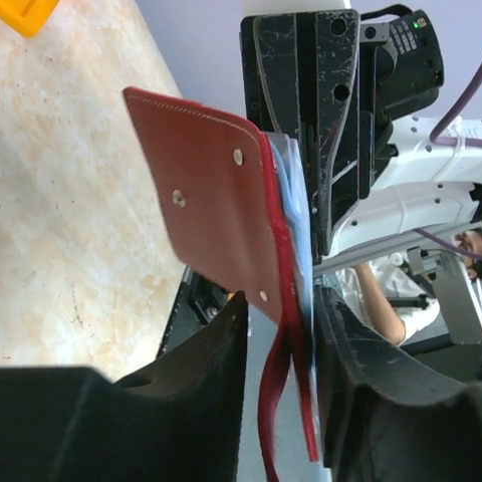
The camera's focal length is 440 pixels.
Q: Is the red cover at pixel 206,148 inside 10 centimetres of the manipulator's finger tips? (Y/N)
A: Y
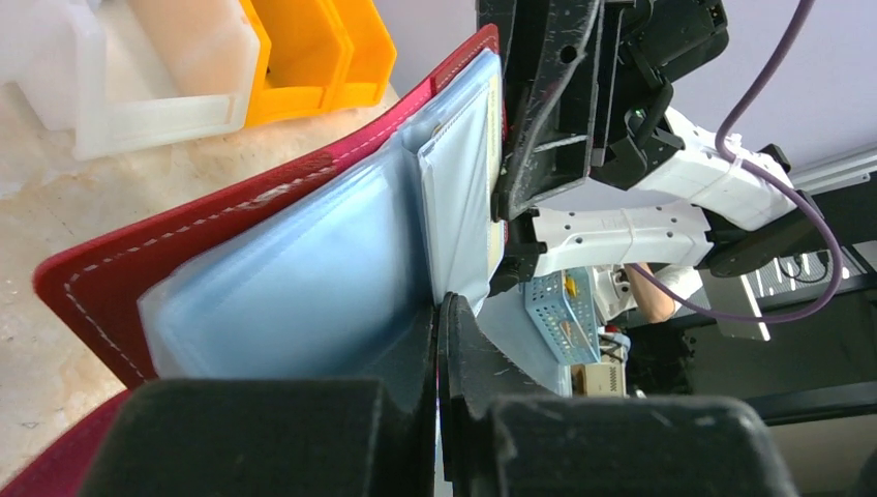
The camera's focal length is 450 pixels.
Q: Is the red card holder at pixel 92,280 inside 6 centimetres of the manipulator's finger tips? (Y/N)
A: N
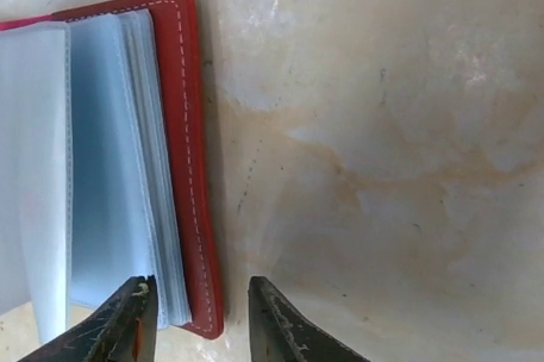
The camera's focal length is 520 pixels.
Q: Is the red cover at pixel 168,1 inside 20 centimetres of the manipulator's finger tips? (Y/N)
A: Y
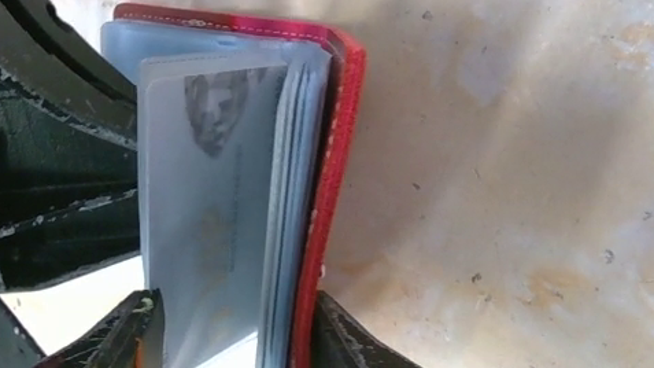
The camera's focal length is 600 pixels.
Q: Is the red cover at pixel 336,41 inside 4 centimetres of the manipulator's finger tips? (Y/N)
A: N
